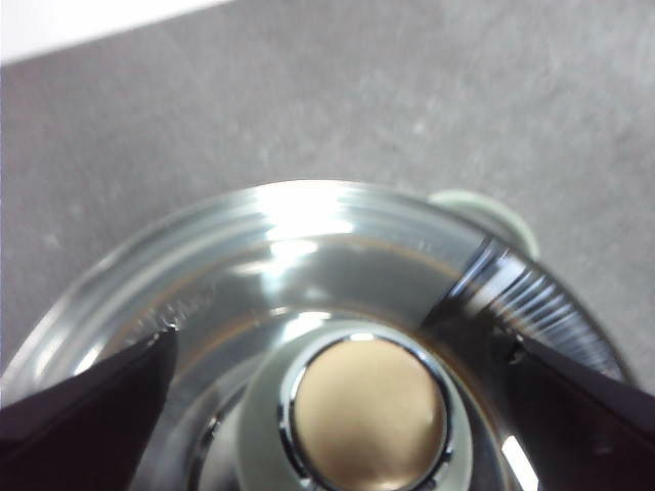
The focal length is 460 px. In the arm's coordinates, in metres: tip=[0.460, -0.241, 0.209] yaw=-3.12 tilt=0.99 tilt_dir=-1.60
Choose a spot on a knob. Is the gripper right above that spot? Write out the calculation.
Knob: at (367, 409)
Where the gripper would land: (335, 339)
Gap right in the picture ≈ 0.009 m
Gap up in the picture ≈ -0.020 m
Picture right, in the arm's axes = (cos(yaw), sin(yaw)) = (cos(-3.12), sin(-3.12)) = (-1.000, -0.022)
Picture up, in the arm's axes = (-sin(yaw), cos(yaw)) = (0.022, -1.000)
Move = gap right * picture right + gap up * picture up = 0.009 * (-1.000, -0.022) + (-0.020) * (0.022, -1.000) = (-0.009, 0.020) m
Target = tip + move = (0.460, -0.241) + (-0.009, 0.020) = (0.451, -0.221) m
Length of the move = sqrt((-0.009)^2 + 0.020^2) = 0.022 m
Lined up (within 0.02 m)? 0.022 >= 0.02, so no
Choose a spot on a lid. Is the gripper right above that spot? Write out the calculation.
Lid: at (307, 235)
Where the gripper would land: (335, 339)
Gap right in the picture ≈ -0.009 m
Gap up in the picture ≈ 0.079 m
Picture right, in the arm's axes = (cos(yaw), sin(yaw)) = (cos(-3.12), sin(-3.12)) = (-1.000, -0.022)
Picture up, in the arm's axes = (-sin(yaw), cos(yaw)) = (0.022, -1.000)
Move = gap right * picture right + gap up * picture up = -0.009 * (-1.000, -0.022) + 0.079 * (0.022, -1.000) = (0.011, -0.079) m
Target = tip + move = (0.460, -0.241) + (0.011, -0.079) = (0.471, -0.320) m
Length of the move = sqrt(0.011^2 + (-0.079)^2) = 0.080 m
Lined up (within 0.02 m)? 0.080 >= 0.02, so no
